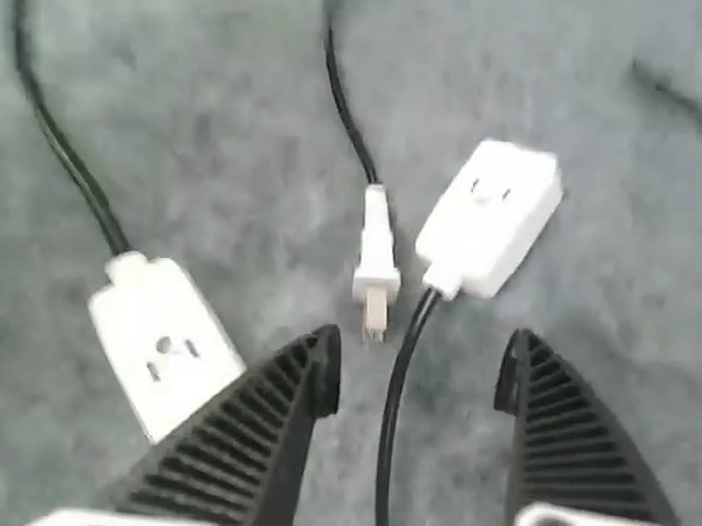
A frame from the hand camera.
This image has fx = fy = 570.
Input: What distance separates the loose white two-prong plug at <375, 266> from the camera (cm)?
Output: About 17.8 centimetres from the camera.
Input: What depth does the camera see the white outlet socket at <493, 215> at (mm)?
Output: It's about 181 millimetres away.
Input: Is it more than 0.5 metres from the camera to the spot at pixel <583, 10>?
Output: Nope
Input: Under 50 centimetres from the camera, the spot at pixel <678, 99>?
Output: Yep
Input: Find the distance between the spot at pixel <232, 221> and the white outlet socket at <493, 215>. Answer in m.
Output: It comes to 0.087 metres.
